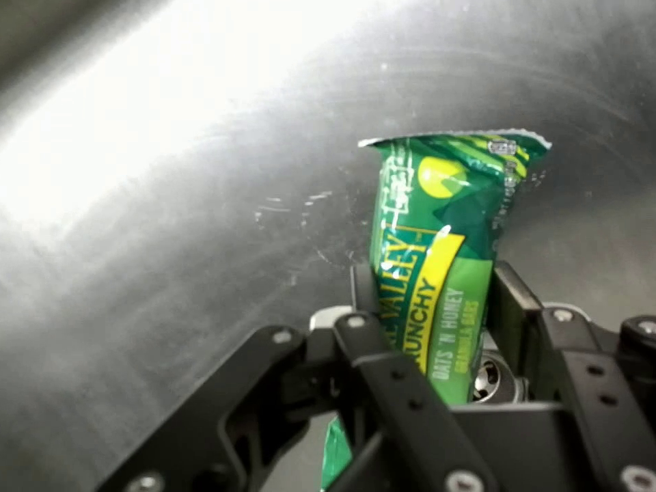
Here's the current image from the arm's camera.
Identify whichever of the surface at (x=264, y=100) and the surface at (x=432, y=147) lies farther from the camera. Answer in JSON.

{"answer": "surface at (x=264, y=100)"}

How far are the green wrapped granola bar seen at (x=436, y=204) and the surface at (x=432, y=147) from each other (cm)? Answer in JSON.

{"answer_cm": 1.7}

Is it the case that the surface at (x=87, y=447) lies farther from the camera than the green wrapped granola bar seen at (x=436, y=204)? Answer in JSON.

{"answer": true}

